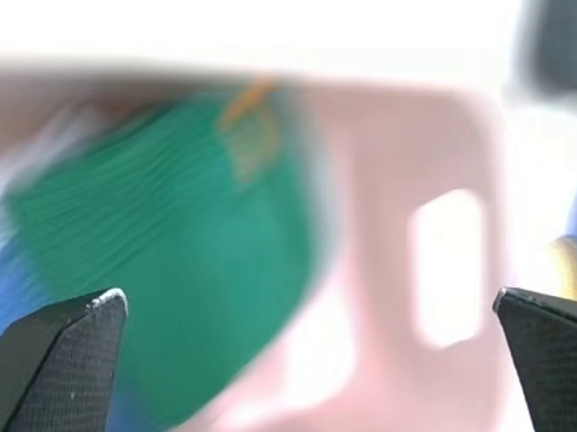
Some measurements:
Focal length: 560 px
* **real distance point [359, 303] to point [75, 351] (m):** 0.226
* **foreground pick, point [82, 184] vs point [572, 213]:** point [82, 184]
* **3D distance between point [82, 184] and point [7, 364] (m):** 0.098
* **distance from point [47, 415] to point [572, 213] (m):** 0.411
